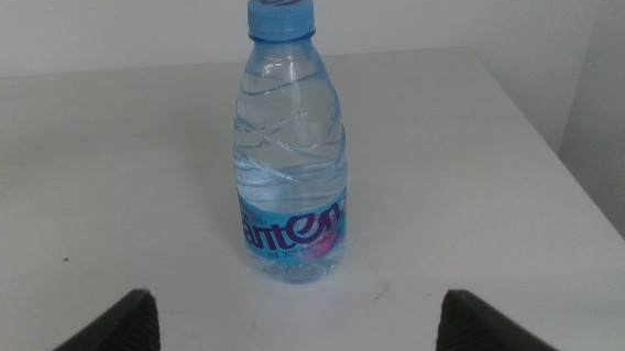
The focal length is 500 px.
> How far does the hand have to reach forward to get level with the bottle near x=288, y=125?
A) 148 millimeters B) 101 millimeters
A) 148 millimeters
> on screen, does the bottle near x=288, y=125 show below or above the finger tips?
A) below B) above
B) above
